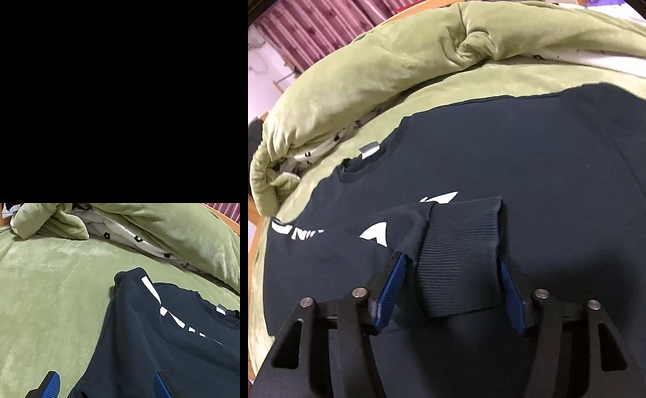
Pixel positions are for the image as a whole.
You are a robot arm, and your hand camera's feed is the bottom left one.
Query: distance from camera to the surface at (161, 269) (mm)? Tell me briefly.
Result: The camera is 463 millimeters from the surface at (161, 269).
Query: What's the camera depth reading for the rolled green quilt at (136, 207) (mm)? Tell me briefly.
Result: It's roughly 415 millimeters from the lens.
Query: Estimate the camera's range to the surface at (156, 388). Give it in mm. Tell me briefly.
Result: Somewhere near 103 millimeters.
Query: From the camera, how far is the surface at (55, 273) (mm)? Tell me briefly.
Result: Maybe 344 millimeters.
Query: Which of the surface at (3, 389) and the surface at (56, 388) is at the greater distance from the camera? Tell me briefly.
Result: The surface at (3, 389) is deeper.
